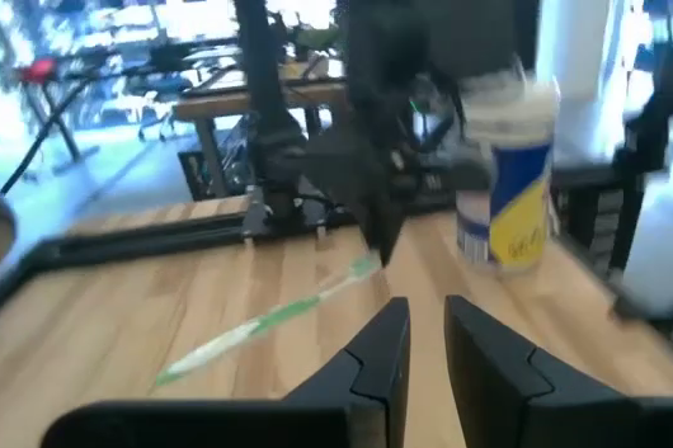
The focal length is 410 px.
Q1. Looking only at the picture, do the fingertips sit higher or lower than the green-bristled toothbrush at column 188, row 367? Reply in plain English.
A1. The fingertips are higher in the picture.

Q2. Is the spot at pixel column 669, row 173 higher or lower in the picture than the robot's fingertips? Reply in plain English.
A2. The spot at pixel column 669, row 173 is higher in the picture.

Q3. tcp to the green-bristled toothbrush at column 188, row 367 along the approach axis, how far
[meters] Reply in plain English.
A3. The gripper's remaining advance to be level with the green-bristled toothbrush at column 188, row 367 is 0.235 m.

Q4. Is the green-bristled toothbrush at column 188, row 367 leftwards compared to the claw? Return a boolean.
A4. True

